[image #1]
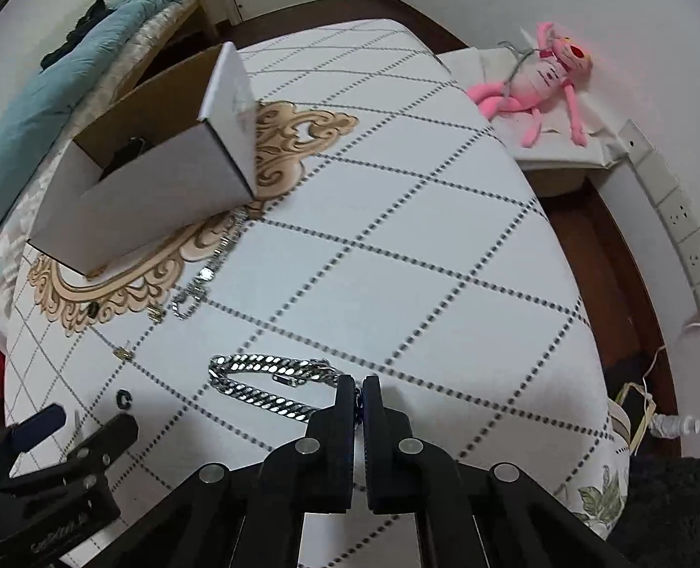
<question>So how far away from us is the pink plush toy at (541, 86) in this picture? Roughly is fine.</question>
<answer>47 cm.</answer>
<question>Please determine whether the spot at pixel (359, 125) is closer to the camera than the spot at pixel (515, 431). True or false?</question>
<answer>False.</answer>
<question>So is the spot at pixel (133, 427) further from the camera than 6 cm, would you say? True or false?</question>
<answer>True.</answer>
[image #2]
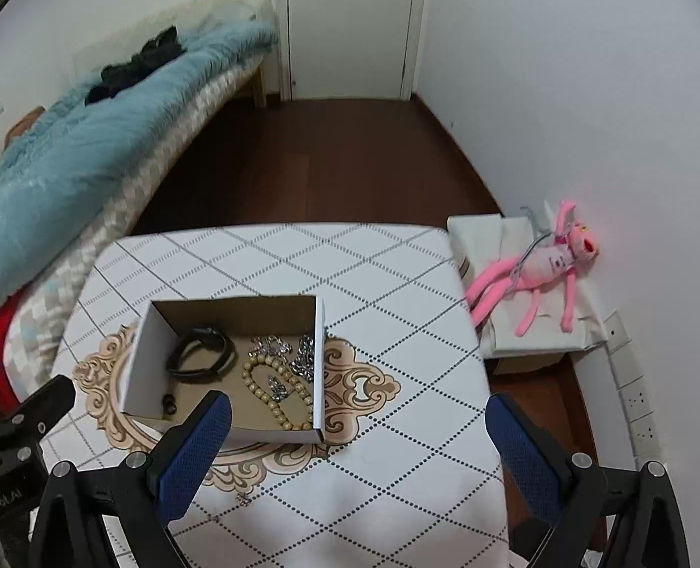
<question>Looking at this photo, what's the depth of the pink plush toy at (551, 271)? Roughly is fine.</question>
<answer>64 cm.</answer>
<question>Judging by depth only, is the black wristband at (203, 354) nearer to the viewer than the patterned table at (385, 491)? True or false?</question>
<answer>False.</answer>
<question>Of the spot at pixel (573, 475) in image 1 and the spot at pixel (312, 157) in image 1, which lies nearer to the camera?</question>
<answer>The spot at pixel (573, 475) in image 1.</answer>
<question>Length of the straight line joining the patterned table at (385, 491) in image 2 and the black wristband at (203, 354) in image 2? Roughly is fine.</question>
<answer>23 cm.</answer>
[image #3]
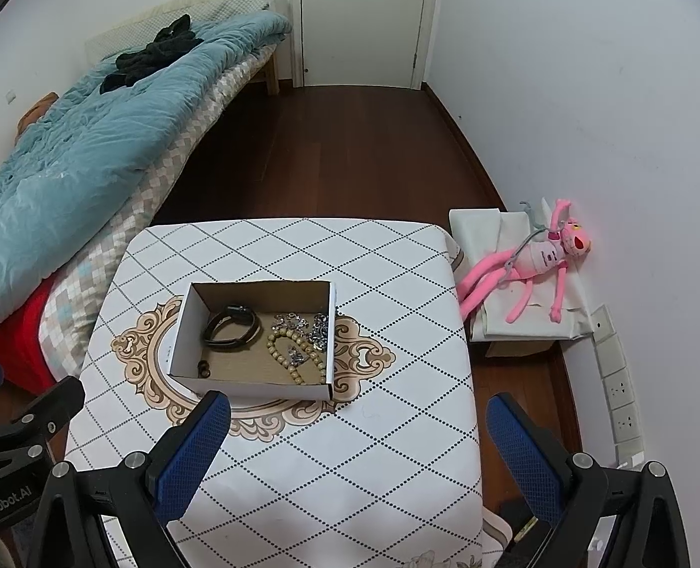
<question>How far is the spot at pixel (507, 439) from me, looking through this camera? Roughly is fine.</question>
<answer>8 cm.</answer>
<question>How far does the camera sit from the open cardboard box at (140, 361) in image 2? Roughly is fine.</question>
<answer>23 cm.</answer>
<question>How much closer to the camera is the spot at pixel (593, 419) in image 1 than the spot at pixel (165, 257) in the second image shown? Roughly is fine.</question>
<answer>28 cm.</answer>
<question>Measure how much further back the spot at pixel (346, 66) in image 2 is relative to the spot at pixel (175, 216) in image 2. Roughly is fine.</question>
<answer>63 cm.</answer>
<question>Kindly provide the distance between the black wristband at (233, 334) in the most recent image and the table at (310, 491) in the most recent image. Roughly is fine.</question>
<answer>22 cm.</answer>
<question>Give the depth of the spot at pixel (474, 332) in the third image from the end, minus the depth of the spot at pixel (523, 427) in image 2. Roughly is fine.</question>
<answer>6 cm.</answer>
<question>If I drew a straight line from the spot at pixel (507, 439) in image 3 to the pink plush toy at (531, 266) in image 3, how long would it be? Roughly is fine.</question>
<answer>77 cm.</answer>
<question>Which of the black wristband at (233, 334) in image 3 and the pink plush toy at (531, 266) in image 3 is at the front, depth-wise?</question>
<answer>The black wristband.</answer>
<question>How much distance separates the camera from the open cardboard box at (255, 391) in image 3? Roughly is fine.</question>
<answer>31 cm.</answer>
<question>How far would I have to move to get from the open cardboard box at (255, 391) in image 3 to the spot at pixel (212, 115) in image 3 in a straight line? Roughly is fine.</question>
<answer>94 cm.</answer>
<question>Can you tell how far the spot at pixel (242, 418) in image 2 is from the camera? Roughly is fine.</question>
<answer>26 cm.</answer>
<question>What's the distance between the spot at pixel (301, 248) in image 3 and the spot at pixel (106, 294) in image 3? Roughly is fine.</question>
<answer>39 cm.</answer>
